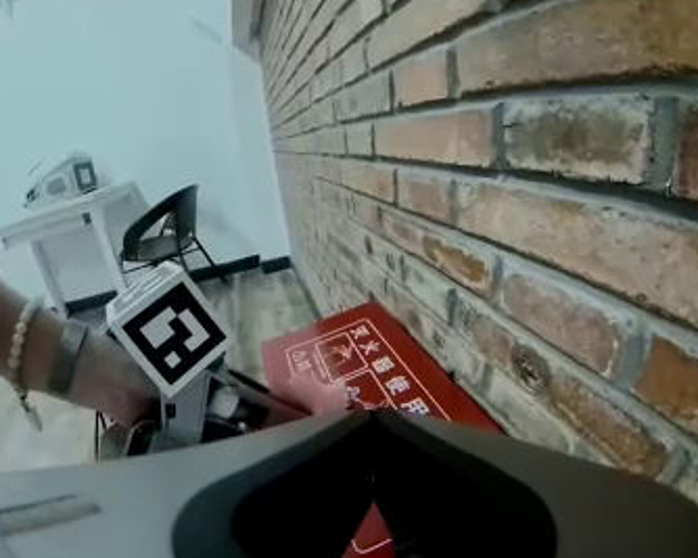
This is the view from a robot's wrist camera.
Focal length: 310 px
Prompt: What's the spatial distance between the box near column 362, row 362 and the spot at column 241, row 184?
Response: 1.809 meters.

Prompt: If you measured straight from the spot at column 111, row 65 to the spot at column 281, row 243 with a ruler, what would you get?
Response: 1.565 meters.

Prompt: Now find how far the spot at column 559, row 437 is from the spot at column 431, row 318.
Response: 0.205 meters.

